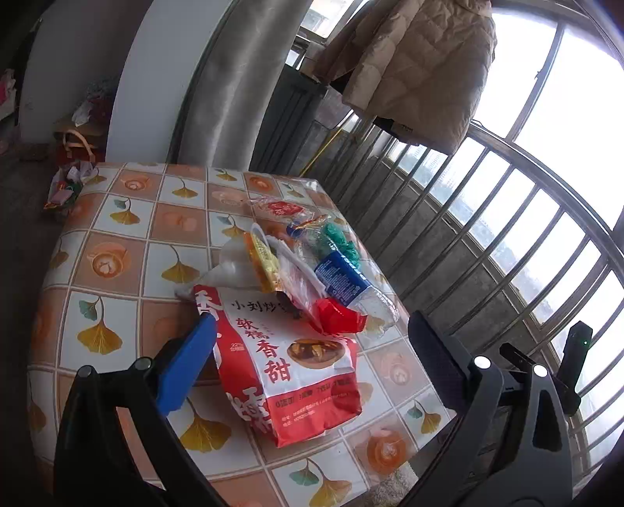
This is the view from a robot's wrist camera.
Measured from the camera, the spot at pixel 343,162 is 173.4cm away.
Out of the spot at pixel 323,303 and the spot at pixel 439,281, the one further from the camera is the spot at pixel 439,281.
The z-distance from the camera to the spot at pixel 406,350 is 36.3cm.
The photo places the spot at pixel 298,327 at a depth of 27.3cm.
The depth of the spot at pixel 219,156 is 82.9cm.
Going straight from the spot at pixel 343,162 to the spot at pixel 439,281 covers 112.9cm.
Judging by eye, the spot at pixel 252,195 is 51.9cm from the camera.
